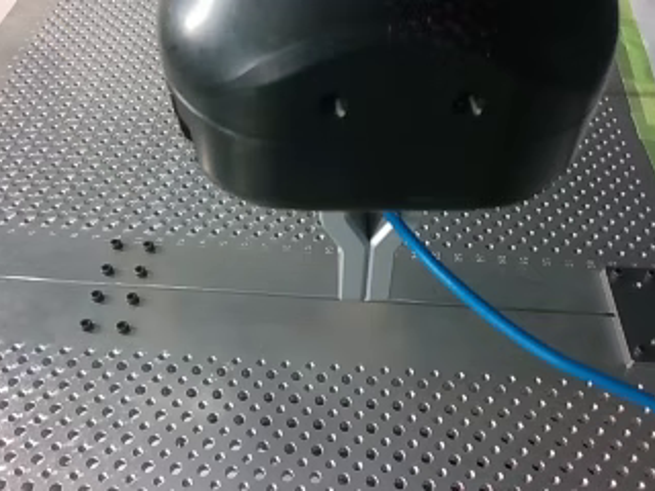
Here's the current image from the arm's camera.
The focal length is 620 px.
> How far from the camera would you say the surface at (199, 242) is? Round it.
I'd estimate 23 inches.
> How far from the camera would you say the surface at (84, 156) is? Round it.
I'd estimate 26 inches.
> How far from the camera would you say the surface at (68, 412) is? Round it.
I'd estimate 18 inches.
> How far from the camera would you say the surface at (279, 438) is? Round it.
I'd estimate 18 inches.
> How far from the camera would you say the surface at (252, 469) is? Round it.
I'd estimate 17 inches.
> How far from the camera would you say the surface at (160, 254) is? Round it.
I'd estimate 22 inches.
